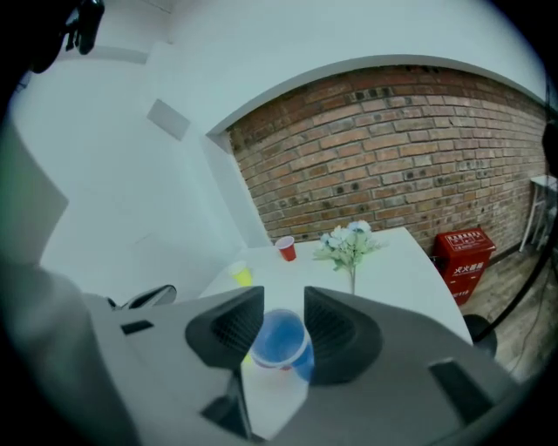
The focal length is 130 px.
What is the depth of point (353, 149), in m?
0.52
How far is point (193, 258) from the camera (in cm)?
55.1
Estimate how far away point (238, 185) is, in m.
0.74
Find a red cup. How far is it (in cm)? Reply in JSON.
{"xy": [285, 244], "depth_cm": 48.2}
